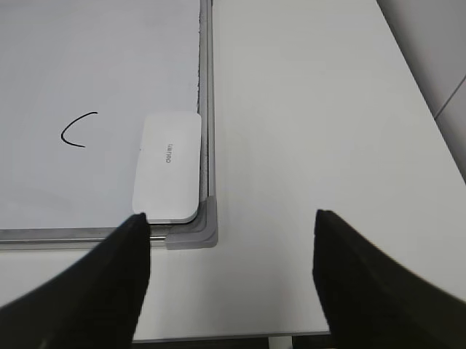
Operator: In this image, is the smooth white plastic eraser narrower than 10 cm? Answer yes or no.
Robot: Yes
Operator: Give the depth of the smooth white plastic eraser relative to the camera. Roughly is fine.
Robot: About 33 cm
